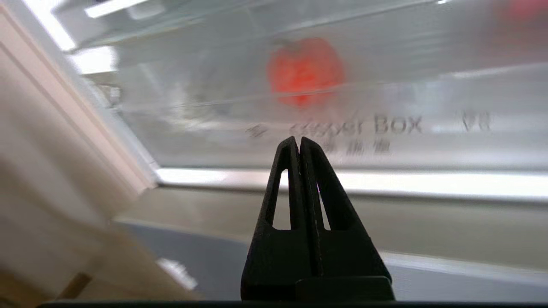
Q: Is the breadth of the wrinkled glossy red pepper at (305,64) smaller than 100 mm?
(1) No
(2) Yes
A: (2) Yes
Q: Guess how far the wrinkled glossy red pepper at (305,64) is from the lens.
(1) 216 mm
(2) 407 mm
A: (1) 216 mm
